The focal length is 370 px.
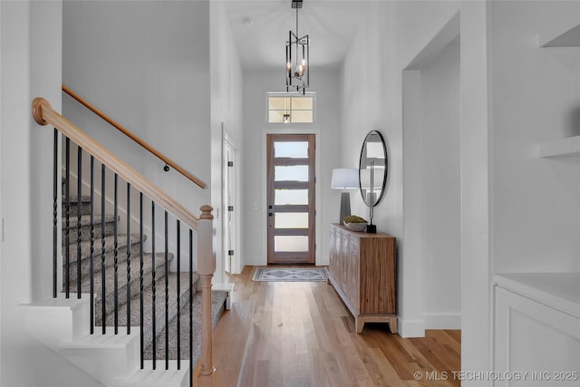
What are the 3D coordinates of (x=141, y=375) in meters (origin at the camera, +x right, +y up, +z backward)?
(-0.75, -0.93, -1.87)

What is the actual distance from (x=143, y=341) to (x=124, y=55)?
9.60ft

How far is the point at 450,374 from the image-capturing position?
7.85ft

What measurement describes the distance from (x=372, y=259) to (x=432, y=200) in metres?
0.74

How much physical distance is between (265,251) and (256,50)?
3.21 metres

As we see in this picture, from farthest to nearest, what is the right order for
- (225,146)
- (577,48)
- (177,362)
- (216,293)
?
(225,146) → (216,293) → (177,362) → (577,48)

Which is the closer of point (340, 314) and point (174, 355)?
point (174, 355)

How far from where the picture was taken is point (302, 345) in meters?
2.86

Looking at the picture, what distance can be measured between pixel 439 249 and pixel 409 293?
1.59ft

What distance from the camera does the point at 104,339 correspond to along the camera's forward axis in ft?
6.16

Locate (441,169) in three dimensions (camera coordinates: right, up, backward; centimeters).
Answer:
(131, 21, -318)

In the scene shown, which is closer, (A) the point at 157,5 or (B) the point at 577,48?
(B) the point at 577,48

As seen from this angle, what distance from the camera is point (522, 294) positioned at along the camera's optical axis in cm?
145

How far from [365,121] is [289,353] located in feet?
9.16

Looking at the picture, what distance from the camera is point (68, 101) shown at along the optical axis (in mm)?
3701

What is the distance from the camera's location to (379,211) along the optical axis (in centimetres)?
383

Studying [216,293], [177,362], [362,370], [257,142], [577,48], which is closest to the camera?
[577,48]

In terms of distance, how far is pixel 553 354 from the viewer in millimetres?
1355

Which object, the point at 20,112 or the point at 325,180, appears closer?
the point at 20,112

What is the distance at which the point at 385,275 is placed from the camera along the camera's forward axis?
313 cm

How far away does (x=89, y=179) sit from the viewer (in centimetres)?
372

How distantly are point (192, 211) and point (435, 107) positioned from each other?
247 cm

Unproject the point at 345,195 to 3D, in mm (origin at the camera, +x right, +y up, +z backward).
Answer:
(710, -23, -4684)
